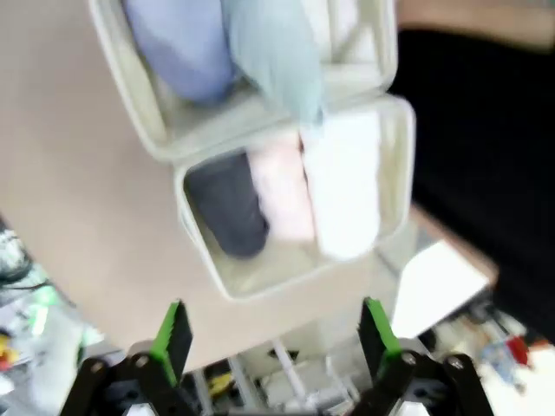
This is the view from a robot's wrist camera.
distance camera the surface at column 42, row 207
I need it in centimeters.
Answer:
about 35.7 cm
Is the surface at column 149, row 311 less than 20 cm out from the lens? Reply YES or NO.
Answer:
NO
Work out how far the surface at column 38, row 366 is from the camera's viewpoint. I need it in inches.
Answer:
about 18.6 in
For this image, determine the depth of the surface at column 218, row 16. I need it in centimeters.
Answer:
about 23.9 cm
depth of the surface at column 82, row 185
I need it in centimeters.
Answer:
about 36.9 cm
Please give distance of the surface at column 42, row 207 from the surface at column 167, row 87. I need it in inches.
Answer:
about 9.7 in
